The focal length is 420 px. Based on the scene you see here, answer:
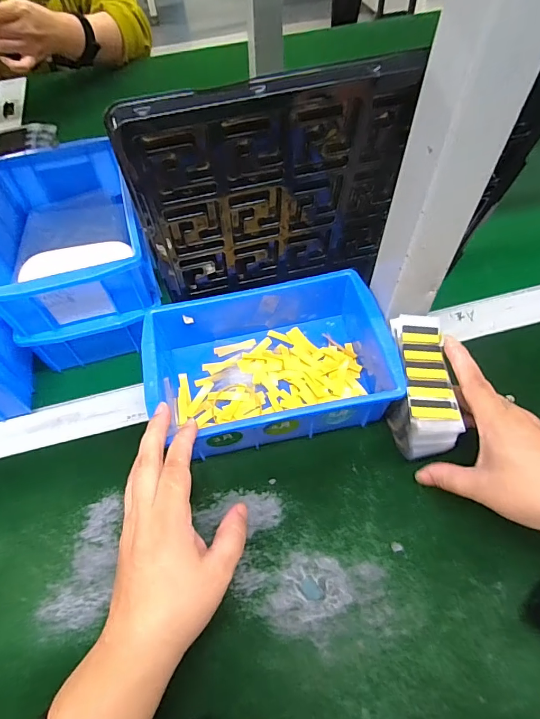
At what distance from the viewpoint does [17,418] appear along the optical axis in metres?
0.39

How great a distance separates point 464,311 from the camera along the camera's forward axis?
441 millimetres

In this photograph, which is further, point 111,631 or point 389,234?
point 389,234

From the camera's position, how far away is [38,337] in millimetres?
370

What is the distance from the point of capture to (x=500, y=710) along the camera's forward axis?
0.850 ft

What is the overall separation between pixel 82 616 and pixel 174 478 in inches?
5.44

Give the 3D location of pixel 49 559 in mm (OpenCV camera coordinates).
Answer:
(-173, 157, 319)

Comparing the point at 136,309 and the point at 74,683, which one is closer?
the point at 74,683

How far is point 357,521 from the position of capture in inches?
12.87

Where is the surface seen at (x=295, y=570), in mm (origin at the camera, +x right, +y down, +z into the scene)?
(19, 159, 309)

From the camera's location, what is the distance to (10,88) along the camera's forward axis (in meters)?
0.78

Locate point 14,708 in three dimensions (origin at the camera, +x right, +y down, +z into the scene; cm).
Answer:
(-17.1, 23.3, 26.7)

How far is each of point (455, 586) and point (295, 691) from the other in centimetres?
13.4

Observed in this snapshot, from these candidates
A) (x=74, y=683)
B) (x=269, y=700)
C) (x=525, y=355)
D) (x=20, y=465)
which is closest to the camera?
(x=74, y=683)

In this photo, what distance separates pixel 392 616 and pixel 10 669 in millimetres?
269

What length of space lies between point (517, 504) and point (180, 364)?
299mm

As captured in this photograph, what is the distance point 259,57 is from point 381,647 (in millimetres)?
671

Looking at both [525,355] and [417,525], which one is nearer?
[417,525]

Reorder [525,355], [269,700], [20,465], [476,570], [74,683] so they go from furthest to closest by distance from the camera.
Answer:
[525,355]
[20,465]
[476,570]
[269,700]
[74,683]

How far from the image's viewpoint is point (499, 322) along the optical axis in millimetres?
427

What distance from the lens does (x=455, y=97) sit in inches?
8.55

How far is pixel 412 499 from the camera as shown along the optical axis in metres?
0.34

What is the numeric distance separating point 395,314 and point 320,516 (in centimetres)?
17.5
